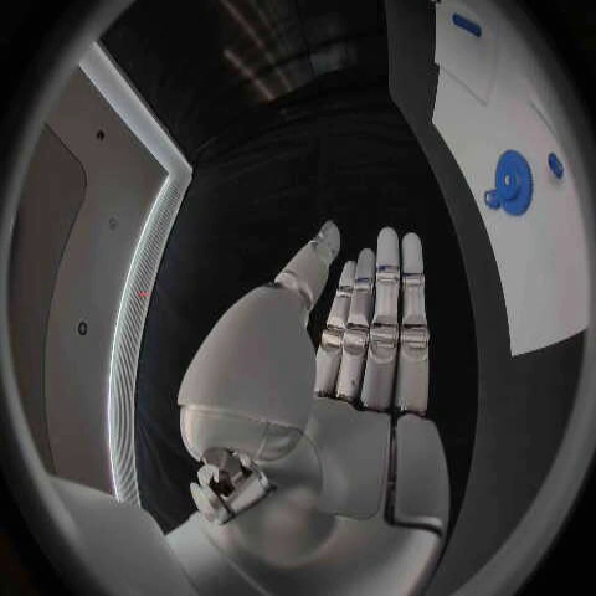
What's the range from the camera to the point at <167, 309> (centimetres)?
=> 103.4 centimetres.
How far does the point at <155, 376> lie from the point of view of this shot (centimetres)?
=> 91.0 centimetres.
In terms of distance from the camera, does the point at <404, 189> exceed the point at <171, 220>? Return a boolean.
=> False
